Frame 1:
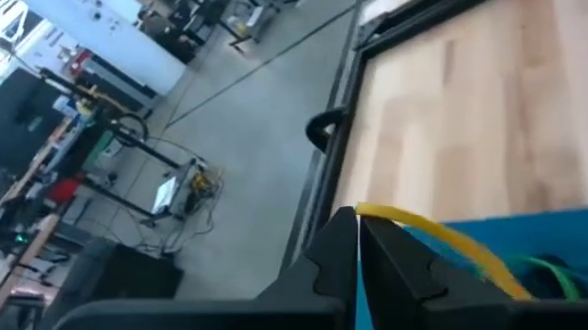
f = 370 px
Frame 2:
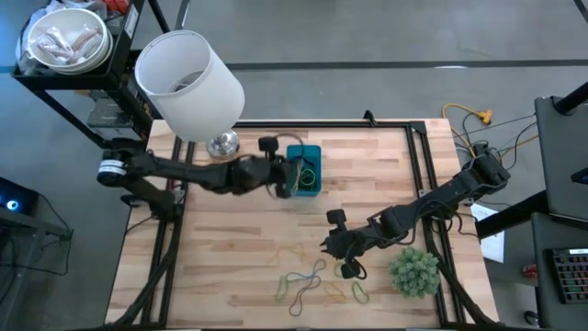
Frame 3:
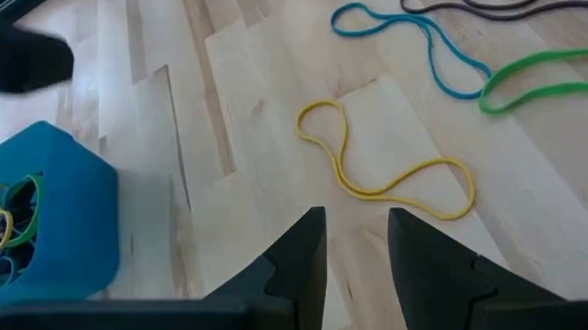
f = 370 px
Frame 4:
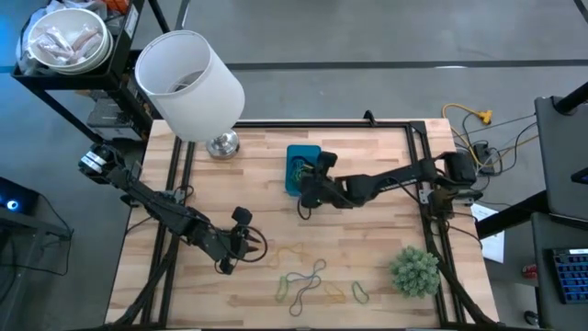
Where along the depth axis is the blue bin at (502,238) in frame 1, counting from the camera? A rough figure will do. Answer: 24 centimeters.
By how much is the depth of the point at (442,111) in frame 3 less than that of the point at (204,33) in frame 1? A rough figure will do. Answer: 565 centimeters.
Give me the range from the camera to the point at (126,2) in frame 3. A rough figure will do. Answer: 46 centimeters.
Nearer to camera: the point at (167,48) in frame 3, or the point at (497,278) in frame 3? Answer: The point at (497,278) in frame 3.
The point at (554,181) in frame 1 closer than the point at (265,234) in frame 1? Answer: Yes.
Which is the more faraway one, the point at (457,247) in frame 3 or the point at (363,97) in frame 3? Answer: The point at (363,97) in frame 3.
